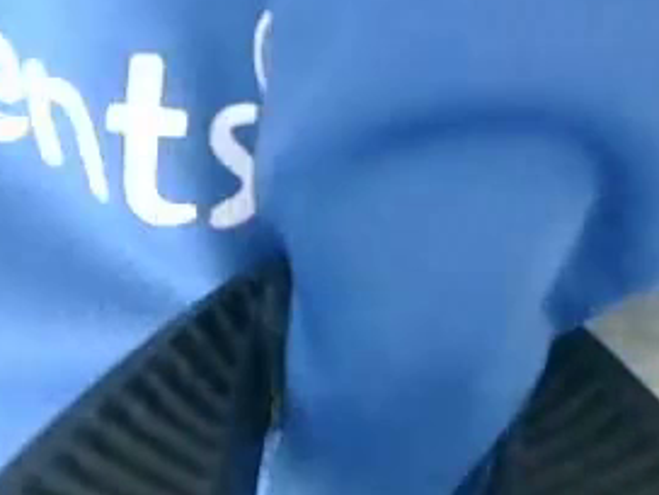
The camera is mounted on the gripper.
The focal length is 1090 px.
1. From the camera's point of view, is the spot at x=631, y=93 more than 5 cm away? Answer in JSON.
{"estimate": true}
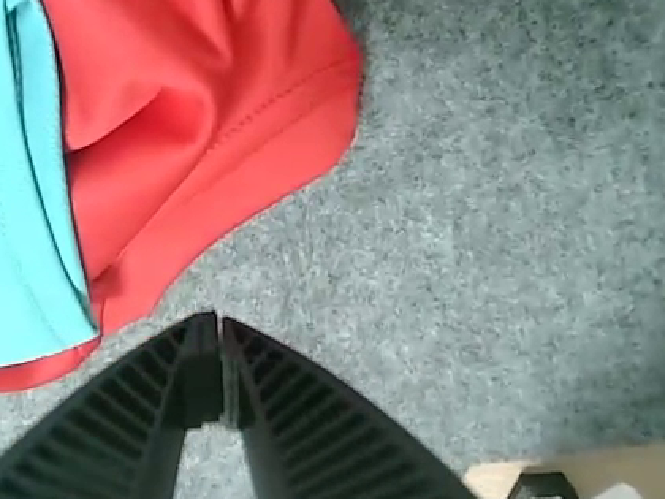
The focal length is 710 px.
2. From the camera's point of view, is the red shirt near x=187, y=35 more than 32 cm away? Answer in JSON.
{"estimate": false}
